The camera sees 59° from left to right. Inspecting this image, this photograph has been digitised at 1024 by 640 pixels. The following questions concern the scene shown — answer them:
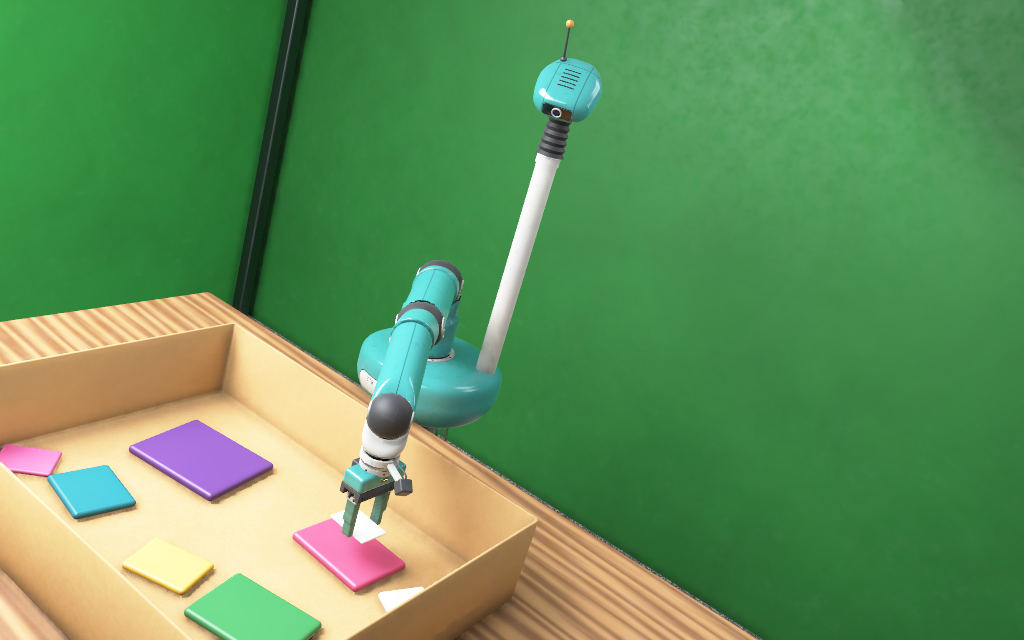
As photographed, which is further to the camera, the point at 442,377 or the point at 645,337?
the point at 645,337

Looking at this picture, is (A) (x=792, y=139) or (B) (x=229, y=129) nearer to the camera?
(A) (x=792, y=139)

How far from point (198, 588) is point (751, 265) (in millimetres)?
1970

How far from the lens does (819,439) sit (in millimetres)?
2804

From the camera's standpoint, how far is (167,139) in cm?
347.7

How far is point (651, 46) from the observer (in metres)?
2.922

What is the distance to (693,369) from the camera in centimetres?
300.6

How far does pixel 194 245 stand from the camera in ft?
12.485

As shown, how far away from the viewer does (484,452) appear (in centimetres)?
355.4

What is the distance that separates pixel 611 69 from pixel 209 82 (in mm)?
1607

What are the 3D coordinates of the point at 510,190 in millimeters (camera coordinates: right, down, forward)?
(-6, -477, 3306)

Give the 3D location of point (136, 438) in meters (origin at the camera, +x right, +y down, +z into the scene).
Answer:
(-0.756, 0.238, 1.806)

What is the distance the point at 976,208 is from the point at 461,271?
179.5cm

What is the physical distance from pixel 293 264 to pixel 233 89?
79.4 cm

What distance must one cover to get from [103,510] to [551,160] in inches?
47.13

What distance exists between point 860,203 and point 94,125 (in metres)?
2.605

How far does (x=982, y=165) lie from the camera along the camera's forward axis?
2.446 metres

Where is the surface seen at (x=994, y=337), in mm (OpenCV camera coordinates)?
(1339, 49, 2491)

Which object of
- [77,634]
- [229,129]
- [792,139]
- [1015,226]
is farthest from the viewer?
[229,129]

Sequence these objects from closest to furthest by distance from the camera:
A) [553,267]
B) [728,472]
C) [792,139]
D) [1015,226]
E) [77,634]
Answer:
[77,634]
[1015,226]
[792,139]
[728,472]
[553,267]

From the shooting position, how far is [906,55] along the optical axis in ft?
8.235

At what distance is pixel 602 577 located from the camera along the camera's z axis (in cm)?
182.5

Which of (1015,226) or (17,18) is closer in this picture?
(1015,226)
